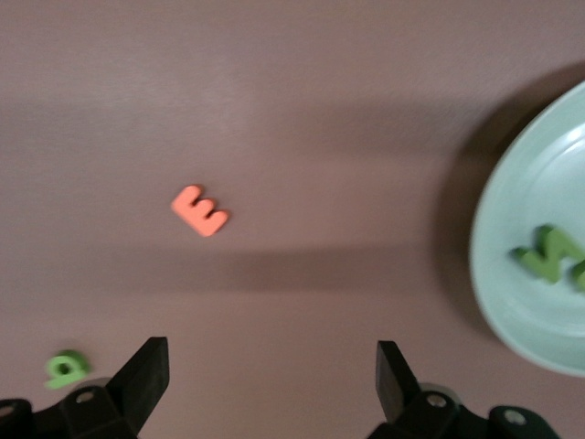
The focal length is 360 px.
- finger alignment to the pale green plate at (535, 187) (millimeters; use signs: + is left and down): [-159, -79]
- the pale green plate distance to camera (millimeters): 218
